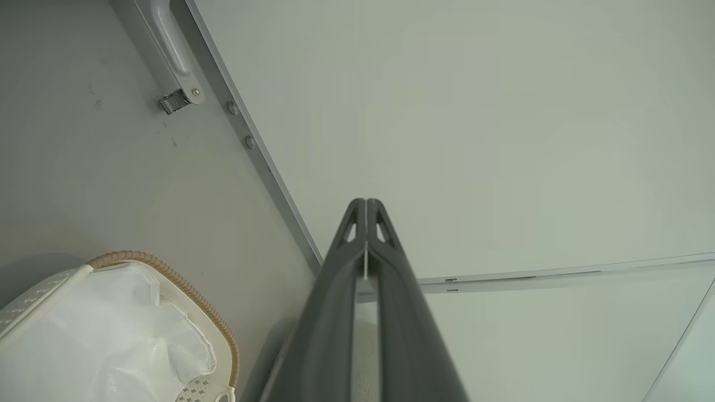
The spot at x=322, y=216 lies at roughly 0.81 meters from the camera.
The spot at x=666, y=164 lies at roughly 0.54 meters from the camera.
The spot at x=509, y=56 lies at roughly 0.50 meters from the camera.
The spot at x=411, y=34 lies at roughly 0.51 meters from the camera.
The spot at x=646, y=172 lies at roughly 0.56 meters from the camera.
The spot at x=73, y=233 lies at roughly 0.37 meters from the camera.
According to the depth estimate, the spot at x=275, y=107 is 0.64 meters from the camera.
